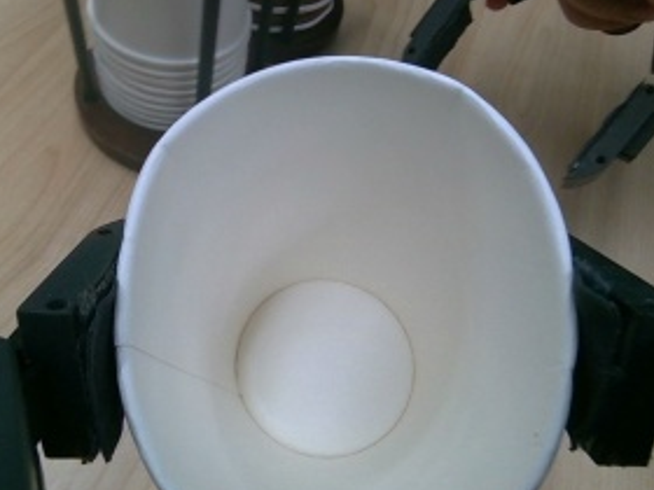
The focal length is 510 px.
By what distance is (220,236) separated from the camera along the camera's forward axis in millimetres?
100

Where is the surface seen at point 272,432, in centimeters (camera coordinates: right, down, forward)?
(-1.3, 4.5, 12.1)

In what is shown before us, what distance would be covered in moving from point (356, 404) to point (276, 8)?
237mm

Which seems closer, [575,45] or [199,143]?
[199,143]

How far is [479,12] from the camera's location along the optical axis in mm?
386

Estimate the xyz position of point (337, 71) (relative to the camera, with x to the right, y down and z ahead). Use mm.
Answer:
(2, -31, 89)

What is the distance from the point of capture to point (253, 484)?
0.085 m

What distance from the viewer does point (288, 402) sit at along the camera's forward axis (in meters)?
0.125

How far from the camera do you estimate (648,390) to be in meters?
0.077

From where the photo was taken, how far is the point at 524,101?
0.346m

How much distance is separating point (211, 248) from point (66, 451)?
0.044m

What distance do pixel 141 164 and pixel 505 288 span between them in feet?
0.649

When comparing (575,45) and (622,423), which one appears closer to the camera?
(622,423)

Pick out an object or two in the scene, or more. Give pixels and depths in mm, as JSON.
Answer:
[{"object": "cup", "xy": [349, 313], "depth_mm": 134}]

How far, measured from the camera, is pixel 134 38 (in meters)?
0.205

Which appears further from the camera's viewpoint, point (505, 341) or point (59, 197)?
point (59, 197)

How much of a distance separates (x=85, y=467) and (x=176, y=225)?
5.65 inches

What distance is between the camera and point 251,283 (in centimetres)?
12.5
